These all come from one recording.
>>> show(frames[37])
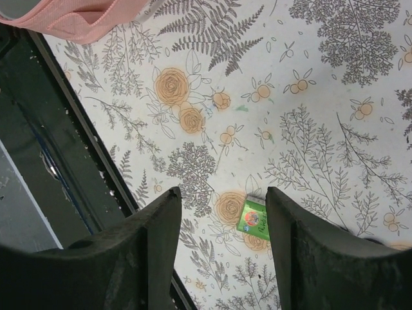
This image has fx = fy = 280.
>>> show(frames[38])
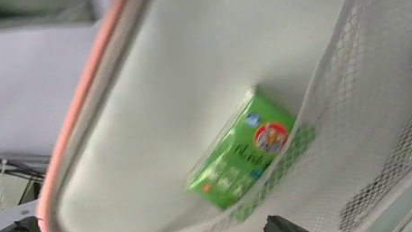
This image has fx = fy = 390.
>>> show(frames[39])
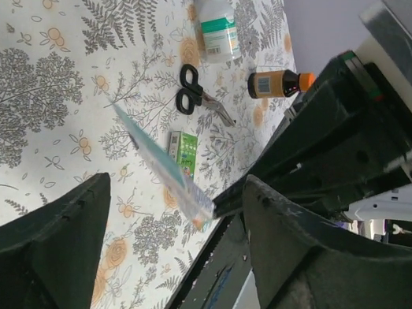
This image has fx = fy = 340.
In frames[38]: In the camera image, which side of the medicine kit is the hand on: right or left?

Left

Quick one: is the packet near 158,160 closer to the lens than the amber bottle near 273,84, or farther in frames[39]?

Closer

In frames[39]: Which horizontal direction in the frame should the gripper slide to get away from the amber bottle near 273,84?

Left

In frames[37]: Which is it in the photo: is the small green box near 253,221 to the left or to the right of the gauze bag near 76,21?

Right

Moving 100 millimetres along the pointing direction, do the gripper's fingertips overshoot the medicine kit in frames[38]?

Yes

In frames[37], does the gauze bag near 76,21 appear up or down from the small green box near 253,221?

Up

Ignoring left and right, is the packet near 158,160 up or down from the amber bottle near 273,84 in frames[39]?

Down

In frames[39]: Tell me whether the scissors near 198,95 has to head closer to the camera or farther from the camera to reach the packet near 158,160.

Closer

